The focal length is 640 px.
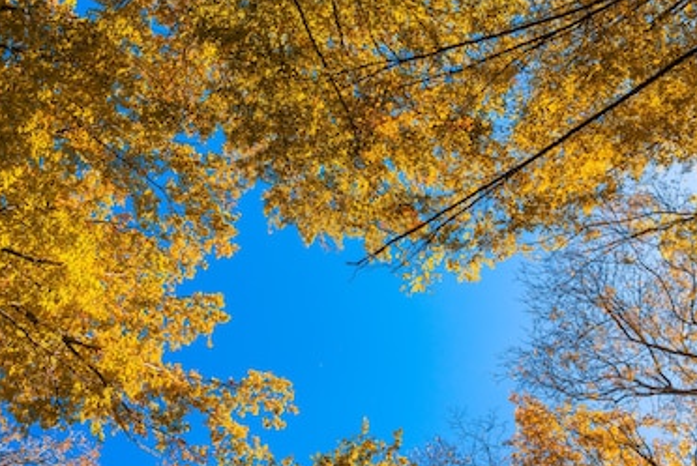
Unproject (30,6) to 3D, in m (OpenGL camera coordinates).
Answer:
(-1.85, 1.32, -3.89)

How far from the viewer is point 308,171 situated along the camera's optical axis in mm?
5876

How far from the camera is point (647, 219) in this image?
235 inches

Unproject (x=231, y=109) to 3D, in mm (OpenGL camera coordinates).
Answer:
(-992, 1039, -5566)

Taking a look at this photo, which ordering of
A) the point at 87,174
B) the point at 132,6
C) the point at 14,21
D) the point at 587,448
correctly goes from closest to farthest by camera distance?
the point at 14,21, the point at 132,6, the point at 87,174, the point at 587,448

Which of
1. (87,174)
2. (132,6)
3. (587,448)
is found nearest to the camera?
(132,6)

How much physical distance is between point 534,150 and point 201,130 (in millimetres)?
2865

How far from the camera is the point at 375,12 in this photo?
5014mm

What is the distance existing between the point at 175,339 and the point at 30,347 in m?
1.34

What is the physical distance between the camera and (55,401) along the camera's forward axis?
535cm

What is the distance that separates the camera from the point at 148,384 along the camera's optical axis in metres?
5.76

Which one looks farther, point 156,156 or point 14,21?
point 156,156

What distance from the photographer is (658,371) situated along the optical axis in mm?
7365

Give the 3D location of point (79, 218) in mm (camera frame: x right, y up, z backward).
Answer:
(-1917, 100, -4640)

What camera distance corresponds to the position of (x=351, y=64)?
5.09 m

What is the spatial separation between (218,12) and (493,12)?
205cm

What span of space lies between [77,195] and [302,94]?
2.61 m

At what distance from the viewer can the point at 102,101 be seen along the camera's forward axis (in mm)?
4199

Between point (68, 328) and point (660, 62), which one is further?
point (68, 328)

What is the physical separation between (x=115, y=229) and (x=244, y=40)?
2.47 meters

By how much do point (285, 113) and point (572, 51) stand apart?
214 centimetres

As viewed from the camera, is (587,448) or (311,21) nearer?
(311,21)

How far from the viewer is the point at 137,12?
4.84 m
